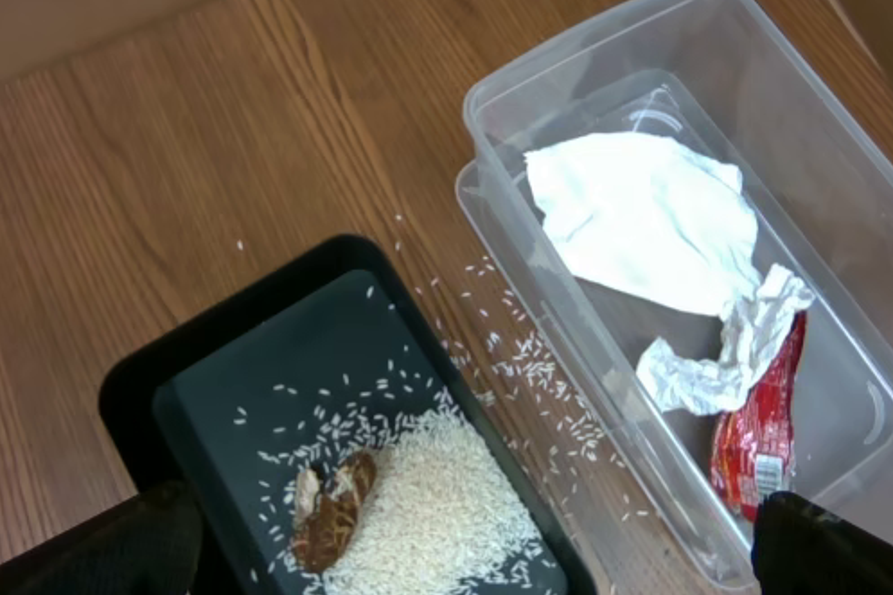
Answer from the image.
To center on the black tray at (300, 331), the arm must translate left.
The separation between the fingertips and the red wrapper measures 12.5 inches.
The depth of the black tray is 15.2 inches.
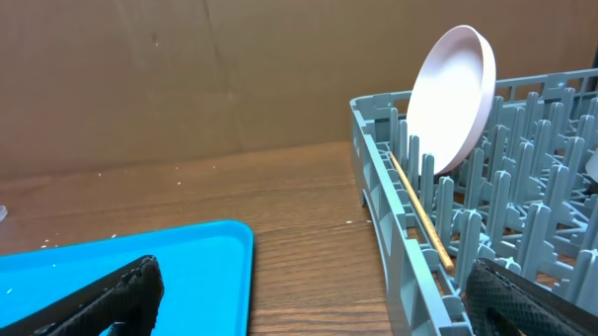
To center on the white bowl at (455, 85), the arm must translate right.
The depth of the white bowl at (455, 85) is 15.8 inches.
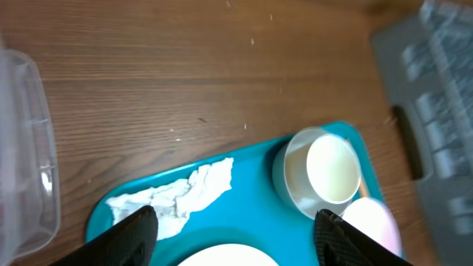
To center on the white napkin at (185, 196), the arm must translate left.
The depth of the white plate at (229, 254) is 10.6 inches.
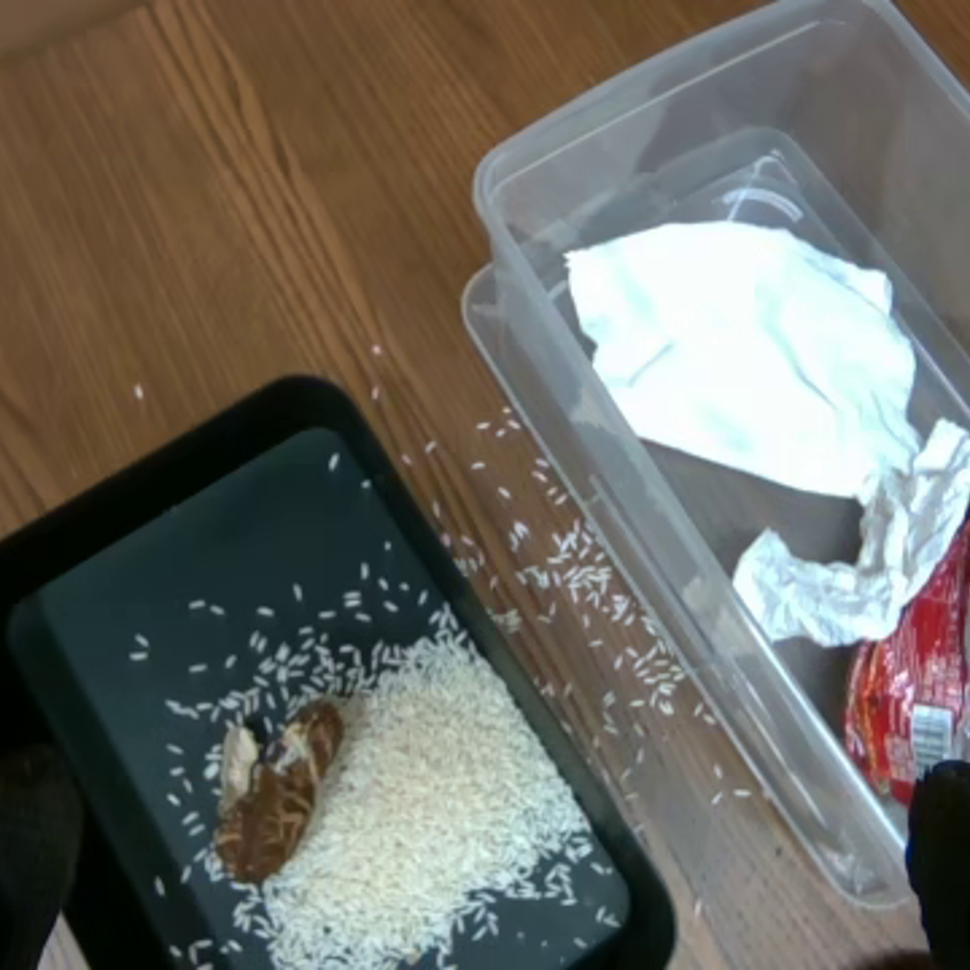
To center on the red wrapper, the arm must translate right.
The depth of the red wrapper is 14.1 inches.
